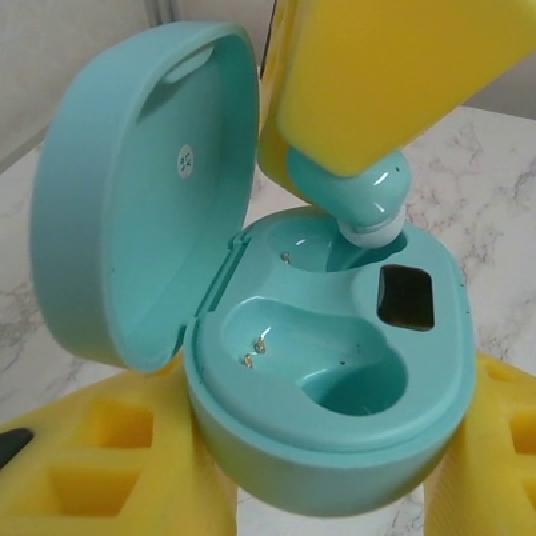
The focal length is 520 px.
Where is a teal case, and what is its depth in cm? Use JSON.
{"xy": [342, 435], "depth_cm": 5.6}
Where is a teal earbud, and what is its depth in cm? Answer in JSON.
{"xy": [362, 186], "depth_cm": 8.3}
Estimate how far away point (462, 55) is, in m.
0.07
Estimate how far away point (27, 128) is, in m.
0.61
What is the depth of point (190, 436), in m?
0.06
